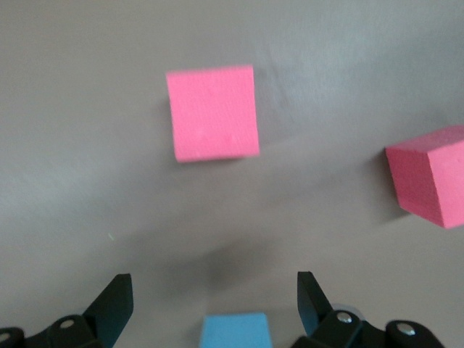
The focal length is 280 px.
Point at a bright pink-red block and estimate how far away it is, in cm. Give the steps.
Location: (213, 110)
Opposite edges: (209, 69), (216, 158)
Size in pixels = √((216 − 209)² + (158 − 69)²) = 89 px
Real size ≈ 6.0 cm
Distance from the camera = focal length × real size / size in pixels = 280 × 6.0 / 89 = 18.9 cm
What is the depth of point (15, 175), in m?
0.26
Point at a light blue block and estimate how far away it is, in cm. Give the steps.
Location: (233, 330)
Opposite edges: (203, 330), (268, 330)
Size in pixels = 268 − 203 = 65 px
Real size ≈ 6.1 cm
Distance from the camera = focal length × real size / size in pixels = 280 × 6.1 / 65 = 26.3 cm
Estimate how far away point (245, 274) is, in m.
0.27
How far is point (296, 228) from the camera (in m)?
0.26
